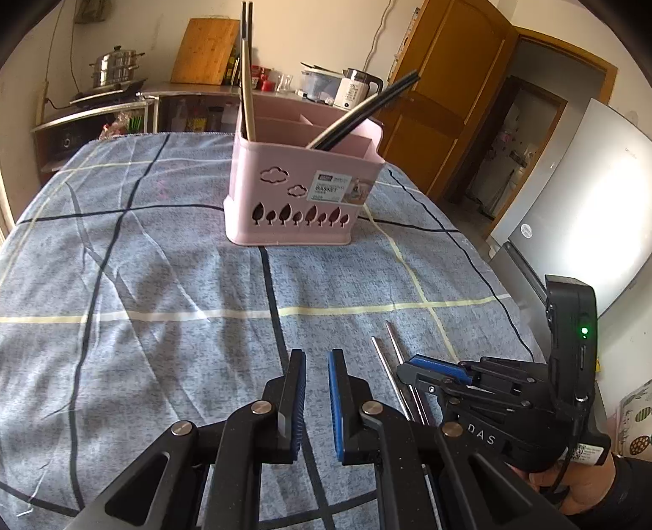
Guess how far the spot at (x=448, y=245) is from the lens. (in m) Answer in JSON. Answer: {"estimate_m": 0.396}
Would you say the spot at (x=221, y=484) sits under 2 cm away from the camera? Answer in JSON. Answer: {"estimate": false}
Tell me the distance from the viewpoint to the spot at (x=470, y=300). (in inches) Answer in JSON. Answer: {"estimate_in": 12.1}
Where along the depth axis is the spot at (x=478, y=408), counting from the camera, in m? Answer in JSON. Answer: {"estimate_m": 0.121}
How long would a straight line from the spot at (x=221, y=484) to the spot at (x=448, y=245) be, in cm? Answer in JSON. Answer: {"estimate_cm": 42.9}
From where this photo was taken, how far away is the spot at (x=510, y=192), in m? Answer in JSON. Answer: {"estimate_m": 3.026}
